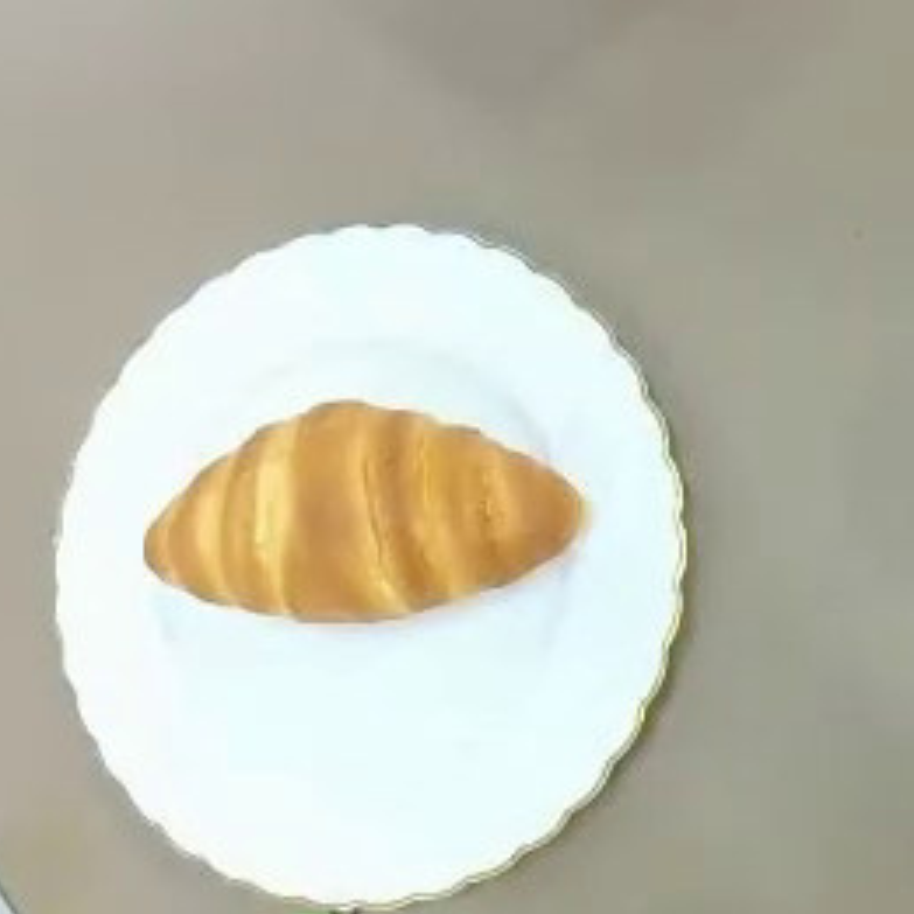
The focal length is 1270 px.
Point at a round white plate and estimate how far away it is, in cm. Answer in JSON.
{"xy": [372, 765], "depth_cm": 39.2}
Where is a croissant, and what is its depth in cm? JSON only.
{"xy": [355, 513], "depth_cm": 36.2}
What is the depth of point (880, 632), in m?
0.38
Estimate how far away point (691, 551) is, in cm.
39.0
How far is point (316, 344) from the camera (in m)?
0.41
